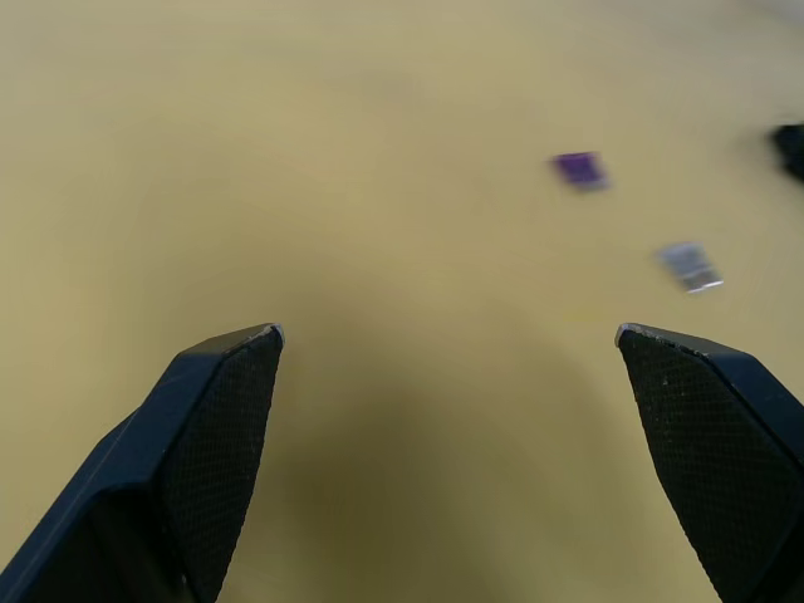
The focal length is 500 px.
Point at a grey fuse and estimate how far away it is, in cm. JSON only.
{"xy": [690, 264], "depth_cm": 17.1}
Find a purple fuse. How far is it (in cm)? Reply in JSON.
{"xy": [578, 170], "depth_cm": 18.8}
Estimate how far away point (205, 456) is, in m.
0.066
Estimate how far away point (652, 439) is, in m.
0.090
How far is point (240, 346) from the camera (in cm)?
8.1
